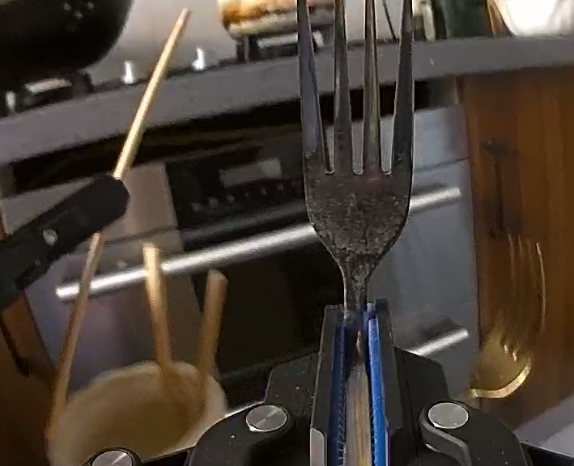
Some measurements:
camera distance the kitchen counter seen at x=278, y=69 minus the dark metal fork seen at x=359, y=209 (cm): 39.4
the black wok seen at x=35, y=20 distance from viewpoint (cm): 57.9
the black wok seen at x=35, y=20–the dark metal fork seen at x=359, y=209 distance (cm): 65.1
nearer the camera, the gold fork seen at x=512, y=319 or pixel x=458, y=107: pixel x=458, y=107
distance between the kitchen counter seen at x=278, y=69 and the gold fork seen at x=512, y=319 (cm): 54.4
pixel x=193, y=32 z-depth (cm): 103.5
pixel x=96, y=285 vs pixel x=523, y=64 farther: pixel x=523, y=64
